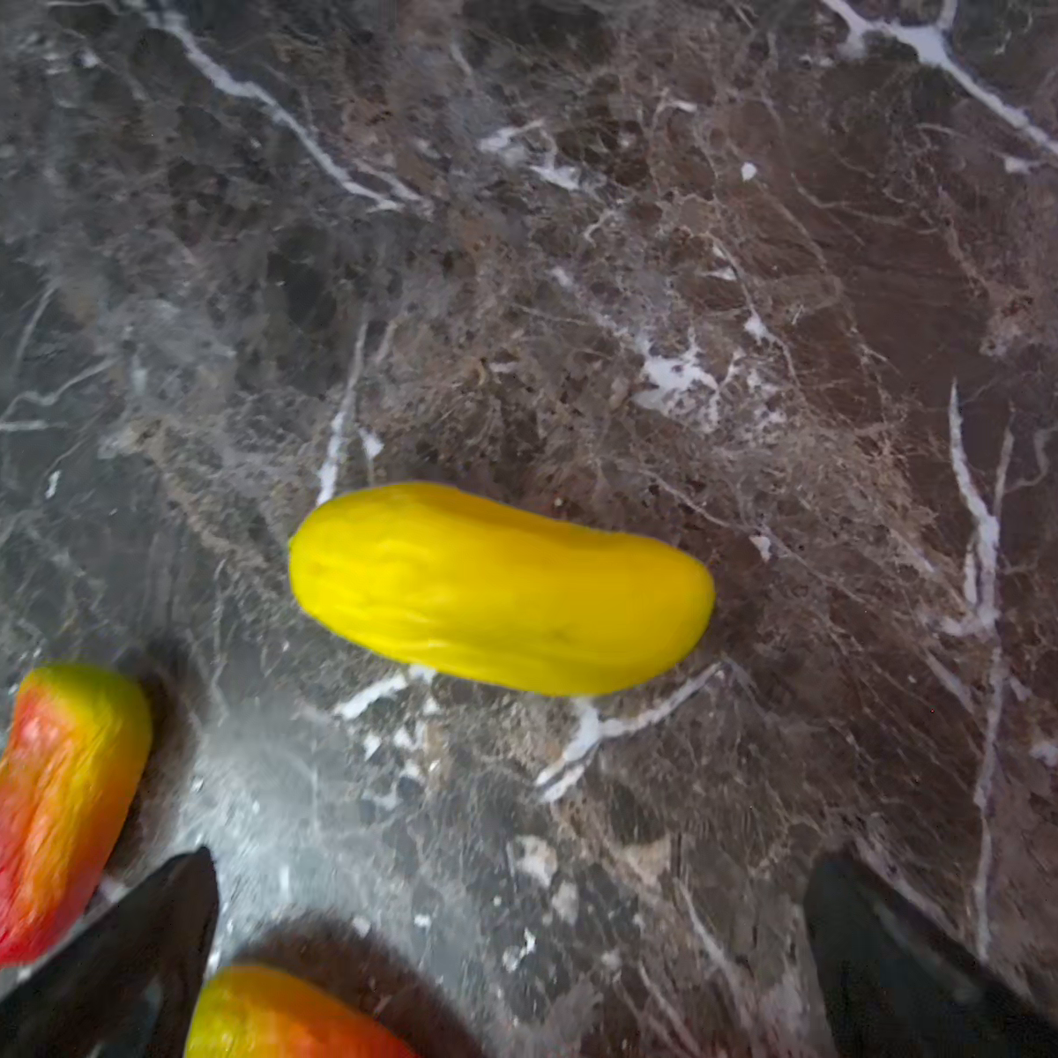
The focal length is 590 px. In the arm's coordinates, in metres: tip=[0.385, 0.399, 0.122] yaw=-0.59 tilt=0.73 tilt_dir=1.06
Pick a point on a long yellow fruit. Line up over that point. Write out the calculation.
Long yellow fruit: pixel (492, 592)
Going straight down, the gripper lands at: (529, 792)
Gap right in the picture: about -0.008 m
Gap up in the picture: about 0.051 m
Picture right, in the arm's axes = (cos(yaw), sin(yaw)) = (cos(-0.59), sin(-0.59)) = (0.831, -0.556)
Picture up, in the arm's axes = (-sin(yaw), cos(yaw)) = (0.556, 0.831)
Move = gap right * picture right + gap up * picture up = -0.008 * (0.831, -0.556) + 0.051 * (0.556, 0.831) = (0.022, 0.047) m
Target = tip + move = (0.385, 0.399) + (0.022, 0.047) = (0.407, 0.446) m
Distance to move = sqrt(0.022^2 + 0.047^2) = 0.052 m
Already lined up (within 0.02 m)? 0.052 >= 0.02, so no
